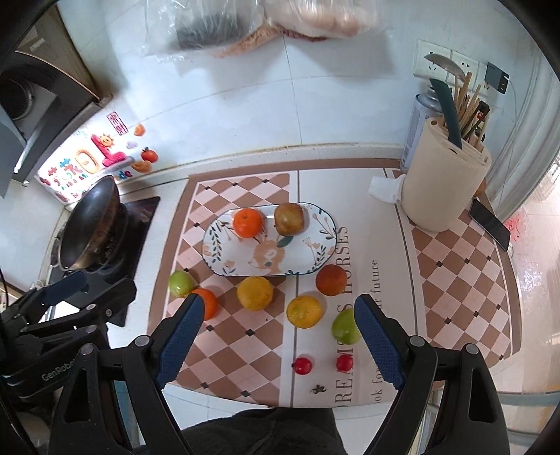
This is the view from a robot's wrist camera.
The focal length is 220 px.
The brown pear at <288, 218> lies at roughly 40 centimetres from the camera.
The spray can at <418, 122> lies at roughly 34 centimetres from the camera.
The cream utensil holder at <445, 189> lies at roughly 29 centimetres from the camera.
The oval patterned plate at <217, 255> lies at roughly 45 centimetres from the camera.
The green apple at <180, 282> lies at roughly 40 centimetres from the camera.
The crumpled tissue at <385, 189> lies at roughly 45 centimetres from the camera.
